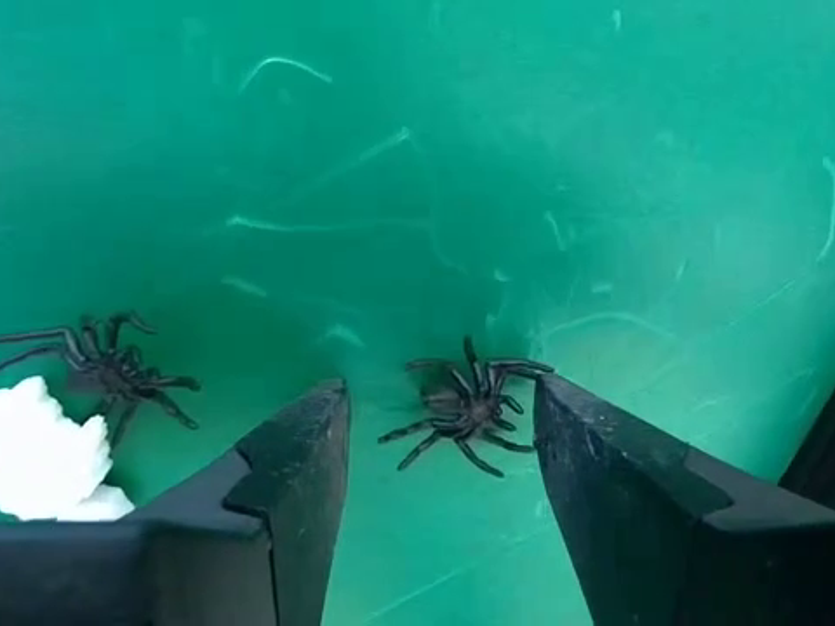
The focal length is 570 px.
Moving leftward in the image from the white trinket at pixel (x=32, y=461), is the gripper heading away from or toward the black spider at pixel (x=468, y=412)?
away from
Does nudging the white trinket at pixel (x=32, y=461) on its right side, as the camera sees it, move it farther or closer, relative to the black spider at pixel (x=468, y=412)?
farther
